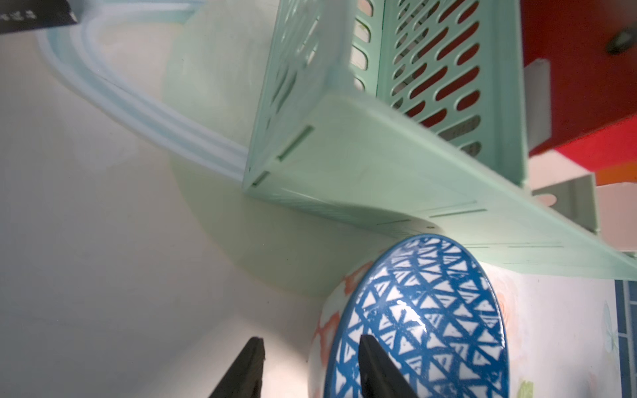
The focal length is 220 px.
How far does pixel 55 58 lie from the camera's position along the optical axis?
0.308ft

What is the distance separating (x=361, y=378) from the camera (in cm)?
8.8

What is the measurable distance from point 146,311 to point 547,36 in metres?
0.193

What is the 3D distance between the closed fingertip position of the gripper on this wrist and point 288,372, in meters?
0.044

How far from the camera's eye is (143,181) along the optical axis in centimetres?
10.3

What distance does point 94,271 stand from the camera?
0.092 meters

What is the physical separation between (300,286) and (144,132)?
10.9cm

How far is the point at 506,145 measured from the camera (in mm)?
85

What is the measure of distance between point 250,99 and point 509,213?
0.137 meters

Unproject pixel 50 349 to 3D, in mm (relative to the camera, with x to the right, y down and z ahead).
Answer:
(-99, 48, 83)

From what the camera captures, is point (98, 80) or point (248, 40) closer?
point (98, 80)

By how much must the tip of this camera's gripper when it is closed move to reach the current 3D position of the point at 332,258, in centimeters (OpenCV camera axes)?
(1.4, -2.3, 4.9)

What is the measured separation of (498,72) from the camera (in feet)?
0.305

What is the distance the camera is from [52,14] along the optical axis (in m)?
0.089

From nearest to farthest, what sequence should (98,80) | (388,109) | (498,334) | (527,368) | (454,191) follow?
(388,109)
(454,191)
(98,80)
(498,334)
(527,368)

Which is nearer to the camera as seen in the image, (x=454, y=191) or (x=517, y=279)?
(x=454, y=191)

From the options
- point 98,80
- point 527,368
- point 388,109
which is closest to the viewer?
point 388,109

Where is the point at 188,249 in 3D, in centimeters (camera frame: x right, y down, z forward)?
(-6.0, 1.7, 10.8)

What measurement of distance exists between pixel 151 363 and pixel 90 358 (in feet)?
0.070

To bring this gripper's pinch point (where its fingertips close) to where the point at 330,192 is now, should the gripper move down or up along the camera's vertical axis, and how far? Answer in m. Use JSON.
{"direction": "up", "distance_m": 0.059}

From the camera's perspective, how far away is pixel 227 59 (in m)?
0.128

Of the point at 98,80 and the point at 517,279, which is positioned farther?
the point at 517,279

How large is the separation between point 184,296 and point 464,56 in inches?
6.78

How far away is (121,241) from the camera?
0.318 ft

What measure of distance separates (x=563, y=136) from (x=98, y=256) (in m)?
0.178

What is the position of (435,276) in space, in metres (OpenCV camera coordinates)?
(0.078, 0.038, 0.140)

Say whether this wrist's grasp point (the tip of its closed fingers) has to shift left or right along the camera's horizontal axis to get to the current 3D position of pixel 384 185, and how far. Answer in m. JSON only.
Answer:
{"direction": "right", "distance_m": 0.027}
